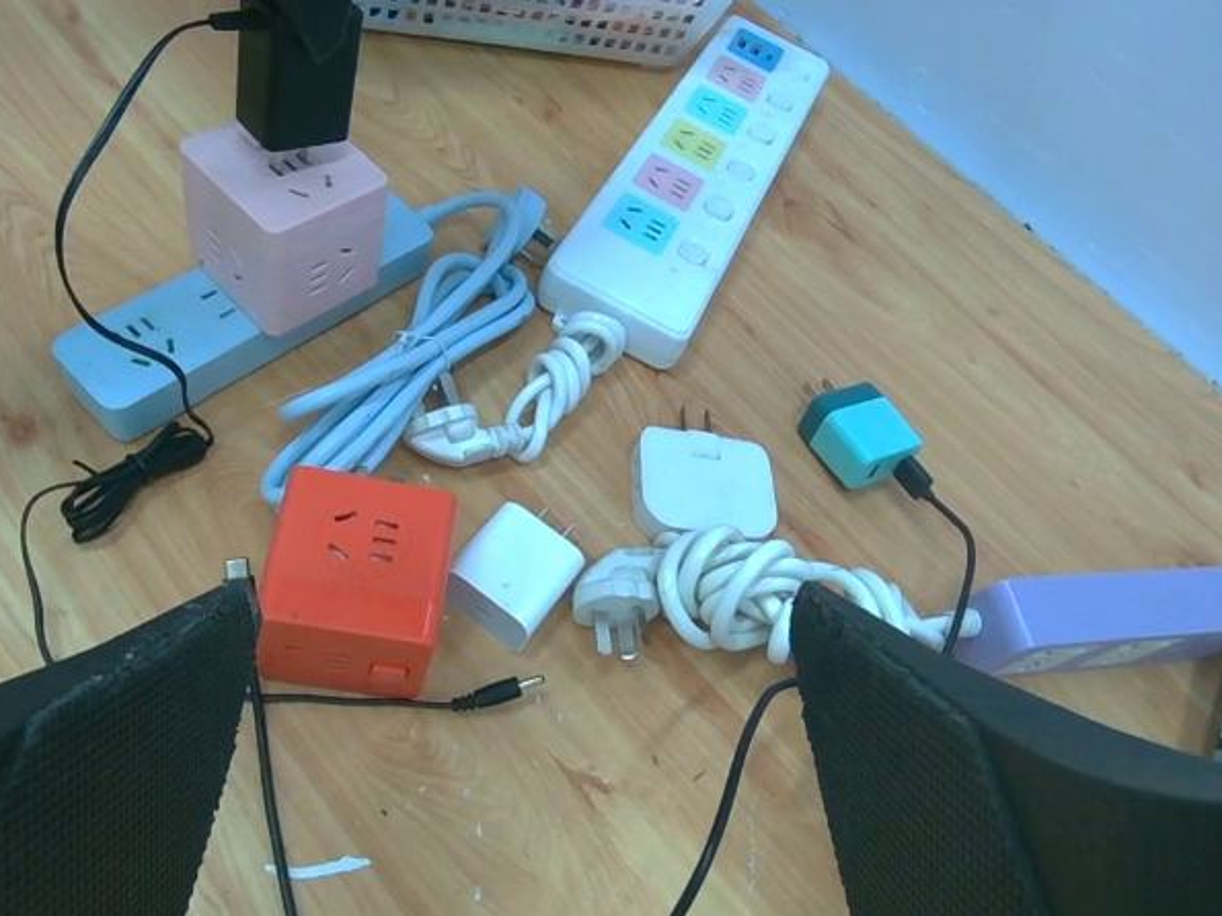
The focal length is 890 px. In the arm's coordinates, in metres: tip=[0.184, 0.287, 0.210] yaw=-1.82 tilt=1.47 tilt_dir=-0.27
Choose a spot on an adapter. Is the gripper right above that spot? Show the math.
Adapter: pixel (518, 563)
Spot straight below the gripper: (401, 851)
Error right in the image ≈ 0.032 m
Error up in the image ≈ 0.103 m
Image right, in the arm's axes = (cos(yaw), sin(yaw)) = (cos(-1.82), sin(-1.82)) = (-0.247, -0.969)
Image up, in the arm's axes = (-sin(yaw), cos(yaw)) = (0.969, -0.247)
Move = error right × image right + error up × image up = 0.032 × (-0.247, -0.969) + 0.103 × (0.969, -0.247) = (0.092, -0.056) m
Target = tip + move = (0.184, 0.287) + (0.092, -0.056) = (0.276, 0.231) m
Length of the move = √(0.092² + (-0.056)²) = 0.108 m
Lined up (within 0.02 m)? 0.108 ≥ 0.02, so no
